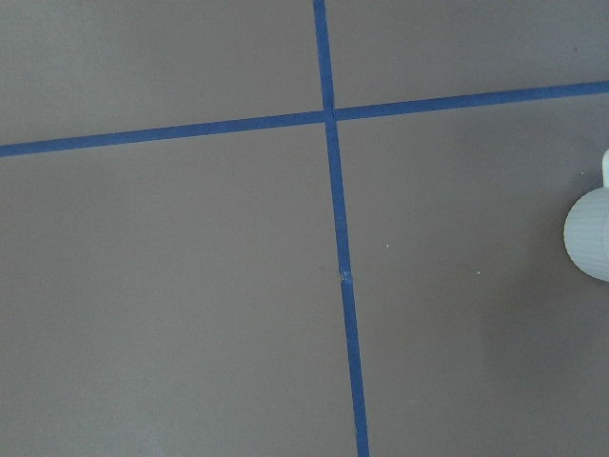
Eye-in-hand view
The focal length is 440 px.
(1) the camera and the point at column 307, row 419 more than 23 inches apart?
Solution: No
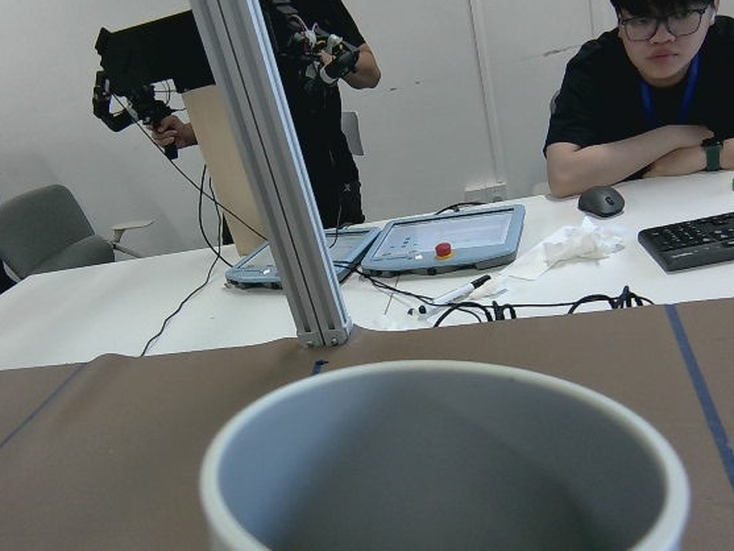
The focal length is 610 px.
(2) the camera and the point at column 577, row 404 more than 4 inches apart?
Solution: Yes
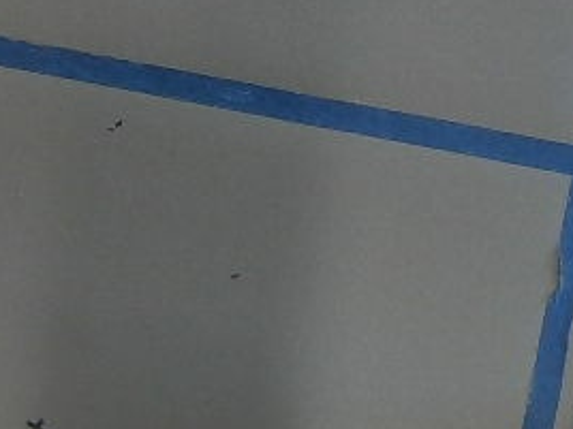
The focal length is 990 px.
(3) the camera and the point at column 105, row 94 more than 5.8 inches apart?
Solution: Yes
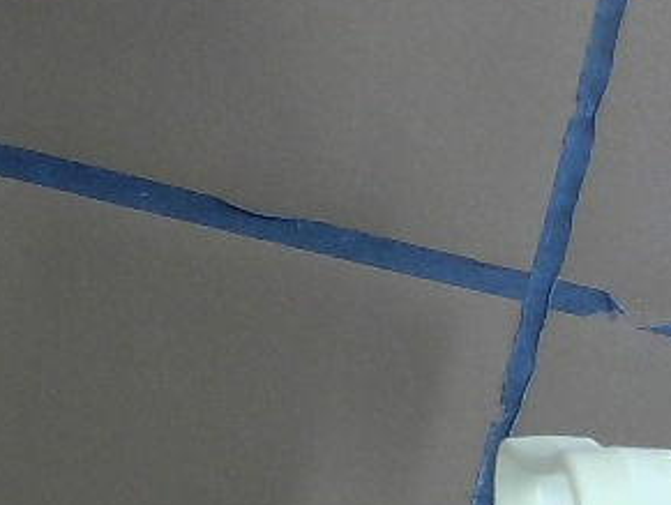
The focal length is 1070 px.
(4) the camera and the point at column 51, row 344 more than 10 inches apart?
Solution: Yes
